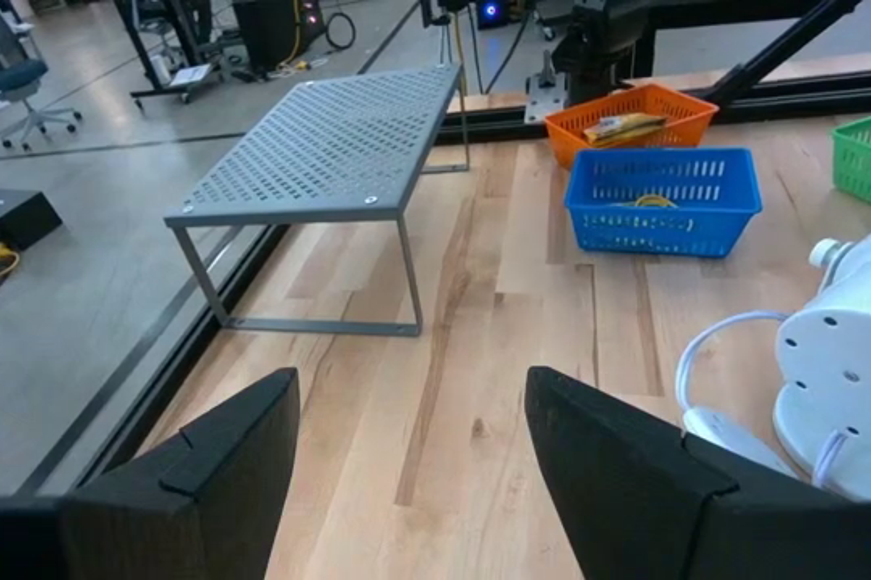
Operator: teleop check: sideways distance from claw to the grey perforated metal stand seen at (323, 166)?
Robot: Left 2.1 in.
